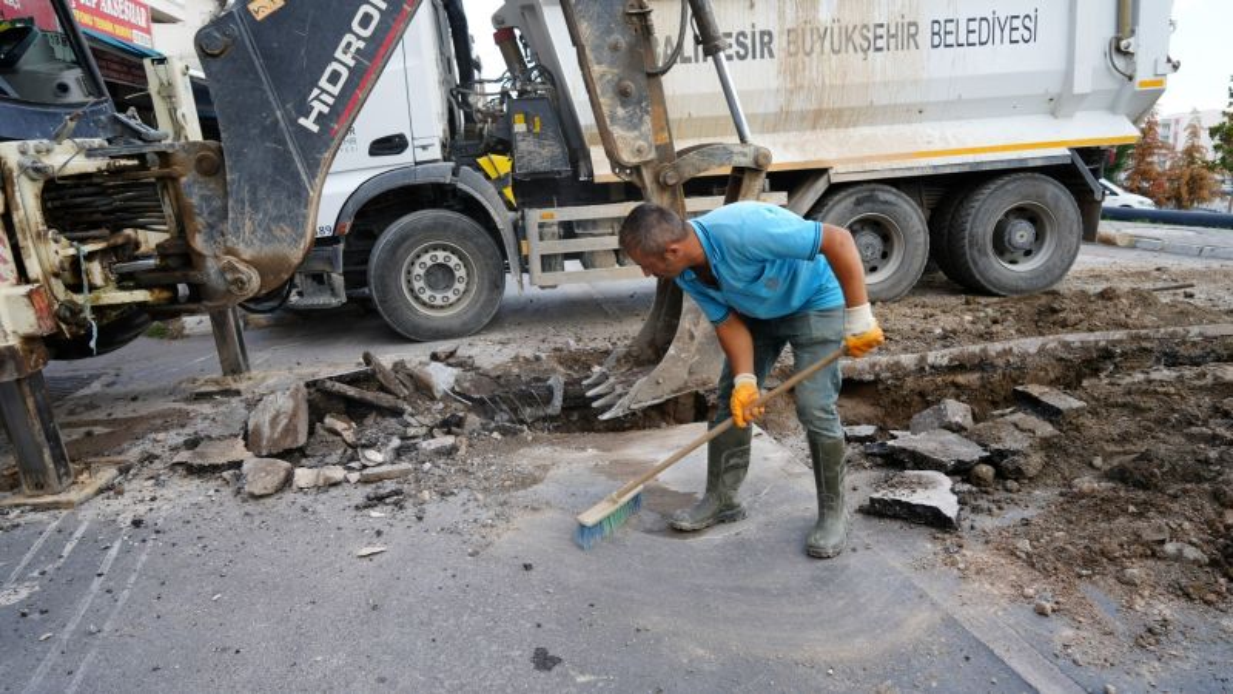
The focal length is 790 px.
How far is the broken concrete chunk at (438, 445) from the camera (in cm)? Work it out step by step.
Edges: (418, 450), (458, 442)
Actual size ≈ 21.6 cm
Apparent size = √((458 − 418)² + (450 − 442)²) = 41 px
Distance = focal length × actual size ÷ apparent size = 790 × 21.6 ÷ 41 = 416.2 cm
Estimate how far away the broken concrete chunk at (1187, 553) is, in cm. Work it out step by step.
Edges: (1161, 548), (1207, 557)
Actual size ≈ 16.7 cm
Apparent size = √((1207 − 1161)² + (557 − 548)²) = 47 px
Distance = focal length × actual size ÷ apparent size = 790 × 16.7 ÷ 47 = 280.7 cm
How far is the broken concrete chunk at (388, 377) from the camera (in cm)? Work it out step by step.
Edges: (363, 351), (405, 398)
Actual size ≈ 38.5 cm
Apparent size = √((405 − 363)² + (398 − 351)²) = 63 px
Distance = focal length × actual size ÷ apparent size = 790 × 38.5 ÷ 63 = 482.8 cm
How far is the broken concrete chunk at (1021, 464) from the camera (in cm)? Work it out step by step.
Edges: (997, 466), (1044, 464)
Actual size ≈ 21.5 cm
Apparent size = √((1044 − 997)² + (466 − 464)²) = 47 px
Distance = focal length × actual size ÷ apparent size = 790 × 21.5 ÷ 47 = 361.4 cm
